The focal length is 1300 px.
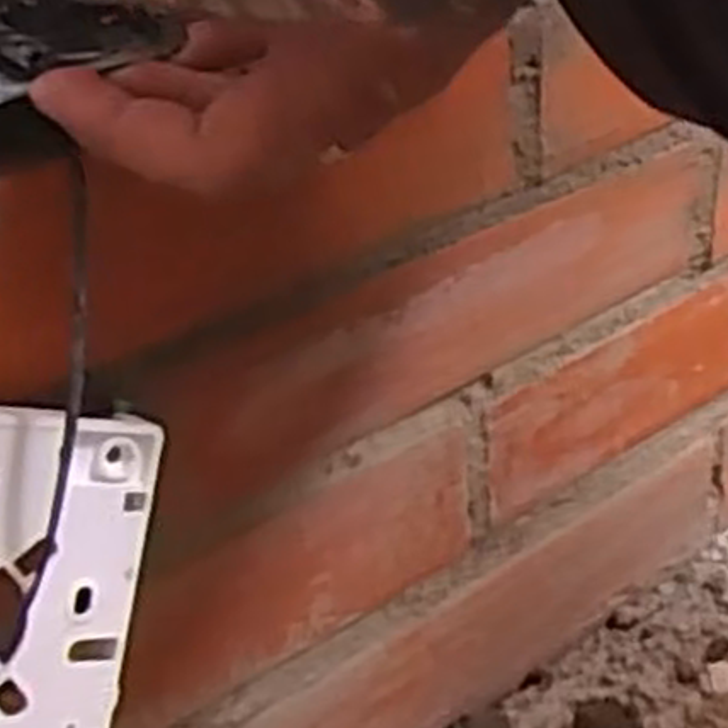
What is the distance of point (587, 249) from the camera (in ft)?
1.474

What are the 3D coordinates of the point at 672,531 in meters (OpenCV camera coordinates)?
(0.132, 0.070, 0.562)

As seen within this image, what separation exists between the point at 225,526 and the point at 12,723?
0.093 m

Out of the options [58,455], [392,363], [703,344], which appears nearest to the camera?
[58,455]

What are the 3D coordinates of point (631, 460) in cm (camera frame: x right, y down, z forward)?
(10.8, 3.8, 52.5)

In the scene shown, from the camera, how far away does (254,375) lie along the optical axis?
383mm

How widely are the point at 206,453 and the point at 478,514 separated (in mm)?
131

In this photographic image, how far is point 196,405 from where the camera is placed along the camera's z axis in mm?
375

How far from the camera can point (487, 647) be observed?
0.508 metres

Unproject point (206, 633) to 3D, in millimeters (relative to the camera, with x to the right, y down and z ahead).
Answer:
(-49, 83, 425)

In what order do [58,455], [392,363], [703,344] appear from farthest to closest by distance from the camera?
[703,344] → [392,363] → [58,455]

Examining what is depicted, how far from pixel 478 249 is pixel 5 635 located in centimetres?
18.2

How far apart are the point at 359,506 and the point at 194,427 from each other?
3.11 inches

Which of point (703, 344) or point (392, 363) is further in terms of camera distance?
point (703, 344)

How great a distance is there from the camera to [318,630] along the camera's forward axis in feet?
1.491

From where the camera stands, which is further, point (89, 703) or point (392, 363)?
point (392, 363)

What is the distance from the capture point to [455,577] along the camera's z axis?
484 mm

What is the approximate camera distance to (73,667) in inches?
13.22

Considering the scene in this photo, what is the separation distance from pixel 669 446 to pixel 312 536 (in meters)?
0.179

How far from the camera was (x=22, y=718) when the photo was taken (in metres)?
0.332

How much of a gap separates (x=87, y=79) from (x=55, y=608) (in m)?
0.128

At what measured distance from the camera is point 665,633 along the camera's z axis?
1.770ft

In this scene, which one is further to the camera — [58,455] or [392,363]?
[392,363]
